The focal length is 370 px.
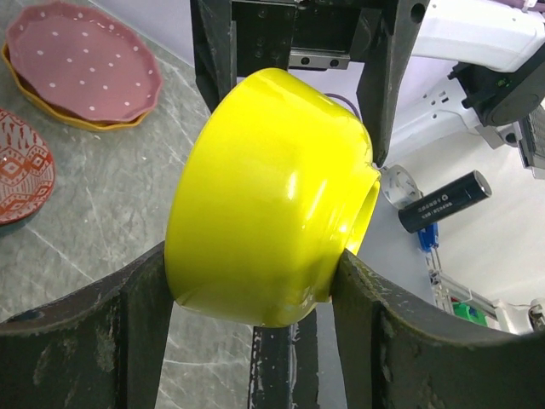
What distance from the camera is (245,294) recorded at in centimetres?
12.2

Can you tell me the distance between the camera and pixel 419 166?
111.4 cm

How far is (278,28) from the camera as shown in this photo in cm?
21.5

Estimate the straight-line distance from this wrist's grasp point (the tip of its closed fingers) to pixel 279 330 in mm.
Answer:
433

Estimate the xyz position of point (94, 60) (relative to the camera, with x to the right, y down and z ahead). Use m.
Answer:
(-0.253, -0.204, 0.519)

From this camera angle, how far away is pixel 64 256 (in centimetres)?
40.0

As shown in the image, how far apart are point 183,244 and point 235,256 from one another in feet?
0.057

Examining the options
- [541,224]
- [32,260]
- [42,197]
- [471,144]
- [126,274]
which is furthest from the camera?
[541,224]

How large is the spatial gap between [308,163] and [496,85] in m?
0.411

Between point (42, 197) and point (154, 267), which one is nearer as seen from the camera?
point (154, 267)

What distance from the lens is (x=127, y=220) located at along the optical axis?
0.467m

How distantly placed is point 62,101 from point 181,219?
0.442 m

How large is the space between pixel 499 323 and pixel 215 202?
1.131 metres

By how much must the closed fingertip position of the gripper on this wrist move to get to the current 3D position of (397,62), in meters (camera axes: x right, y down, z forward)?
(0.073, -0.093, 0.045)

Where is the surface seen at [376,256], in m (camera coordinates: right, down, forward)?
(0.223, 0.112, 0.788)

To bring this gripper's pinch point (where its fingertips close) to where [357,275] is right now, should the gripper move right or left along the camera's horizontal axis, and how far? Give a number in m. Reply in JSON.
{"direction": "right", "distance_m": 0.032}

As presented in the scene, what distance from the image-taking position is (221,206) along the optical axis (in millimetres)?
114

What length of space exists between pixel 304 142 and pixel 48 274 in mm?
372

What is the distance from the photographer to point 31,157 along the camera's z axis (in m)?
0.368

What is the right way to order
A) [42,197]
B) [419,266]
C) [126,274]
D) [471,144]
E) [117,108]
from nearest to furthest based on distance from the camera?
[126,274]
[42,197]
[117,108]
[419,266]
[471,144]

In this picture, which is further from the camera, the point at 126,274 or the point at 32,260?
the point at 32,260

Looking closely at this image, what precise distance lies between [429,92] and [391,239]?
1.482ft

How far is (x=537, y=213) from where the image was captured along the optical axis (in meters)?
1.524

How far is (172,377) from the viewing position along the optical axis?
1.353 ft

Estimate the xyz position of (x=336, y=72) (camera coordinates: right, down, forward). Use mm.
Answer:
(135, -276, 772)

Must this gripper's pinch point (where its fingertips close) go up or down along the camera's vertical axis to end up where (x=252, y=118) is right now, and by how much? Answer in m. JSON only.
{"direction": "up", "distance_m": 0.046}

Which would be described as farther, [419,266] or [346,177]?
[419,266]
